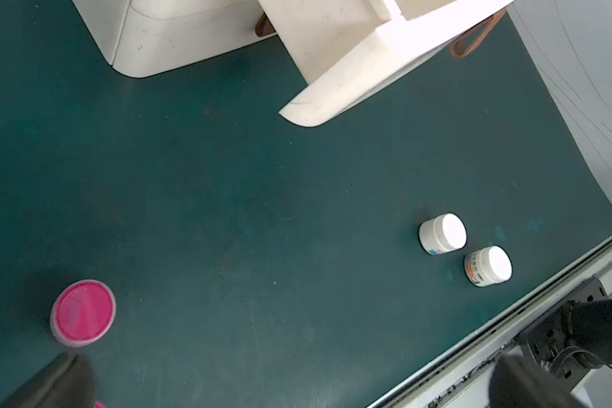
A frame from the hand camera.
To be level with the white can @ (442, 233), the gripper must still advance 26.5 cm.
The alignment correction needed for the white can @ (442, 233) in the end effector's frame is 14.6 cm right and 17.0 cm down.
